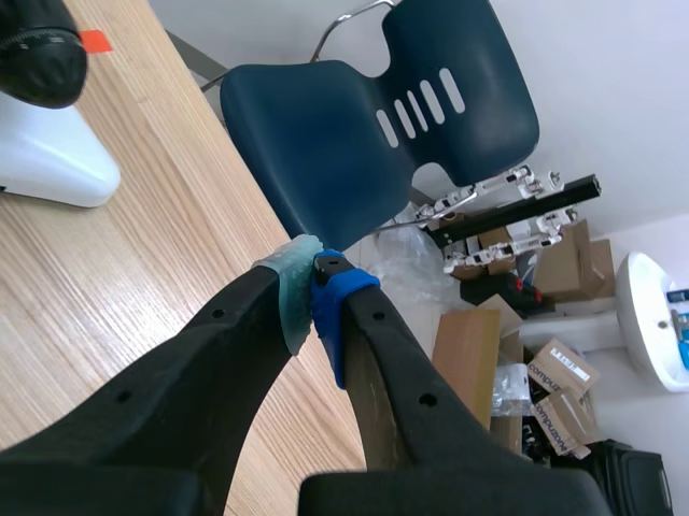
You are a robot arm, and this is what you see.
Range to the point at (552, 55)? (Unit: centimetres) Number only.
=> 115.1
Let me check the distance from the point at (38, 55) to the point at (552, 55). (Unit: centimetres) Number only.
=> 127.2
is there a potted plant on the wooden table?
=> no, there isn't
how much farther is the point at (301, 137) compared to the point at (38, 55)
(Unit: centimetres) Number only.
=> 73.9
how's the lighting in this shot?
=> it's bright and fairly even, with a bit of glare on the wooden tabletop.
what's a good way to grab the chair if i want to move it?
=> hold it by the top of the backrest
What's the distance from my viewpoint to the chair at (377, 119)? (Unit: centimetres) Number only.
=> 112.5
